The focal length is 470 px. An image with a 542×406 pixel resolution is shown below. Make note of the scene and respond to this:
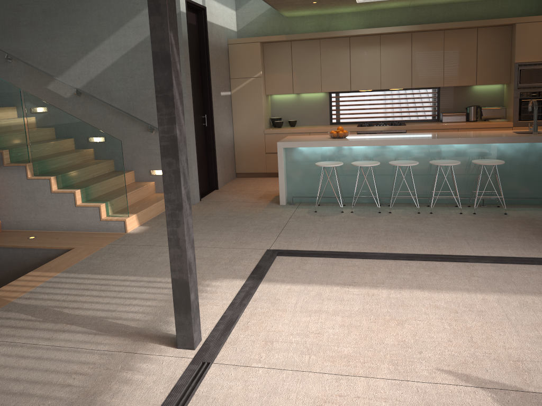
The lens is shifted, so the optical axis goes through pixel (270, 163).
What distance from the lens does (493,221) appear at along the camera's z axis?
538 centimetres

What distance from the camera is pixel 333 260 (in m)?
4.47

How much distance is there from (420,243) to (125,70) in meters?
4.73

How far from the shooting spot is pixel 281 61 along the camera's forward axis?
8.57 metres

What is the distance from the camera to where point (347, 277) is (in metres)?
4.07

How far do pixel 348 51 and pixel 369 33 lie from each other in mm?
509

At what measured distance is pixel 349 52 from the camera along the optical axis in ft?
27.2

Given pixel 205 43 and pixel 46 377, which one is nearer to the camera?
pixel 46 377

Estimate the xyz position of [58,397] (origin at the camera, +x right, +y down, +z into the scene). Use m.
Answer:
(-1.18, 1.30, 2.59)

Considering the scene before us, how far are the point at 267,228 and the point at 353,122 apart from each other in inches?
161

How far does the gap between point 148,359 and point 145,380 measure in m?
0.23

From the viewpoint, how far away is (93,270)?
446 cm

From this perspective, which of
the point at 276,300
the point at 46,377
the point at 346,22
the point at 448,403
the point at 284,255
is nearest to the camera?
the point at 448,403

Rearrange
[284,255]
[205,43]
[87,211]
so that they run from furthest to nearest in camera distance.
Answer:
[205,43] → [87,211] → [284,255]

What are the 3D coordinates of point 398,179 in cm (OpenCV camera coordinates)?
(174, 21, 638)

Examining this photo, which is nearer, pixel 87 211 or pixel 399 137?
pixel 87 211

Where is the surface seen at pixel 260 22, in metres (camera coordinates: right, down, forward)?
(-0.20, -2.70, 8.93)

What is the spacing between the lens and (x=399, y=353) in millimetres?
2887

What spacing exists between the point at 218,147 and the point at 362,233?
353cm

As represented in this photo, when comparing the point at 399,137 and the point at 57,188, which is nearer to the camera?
the point at 57,188

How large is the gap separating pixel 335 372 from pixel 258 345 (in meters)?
0.57

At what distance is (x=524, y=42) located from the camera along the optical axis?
7440 mm

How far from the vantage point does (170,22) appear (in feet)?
8.85
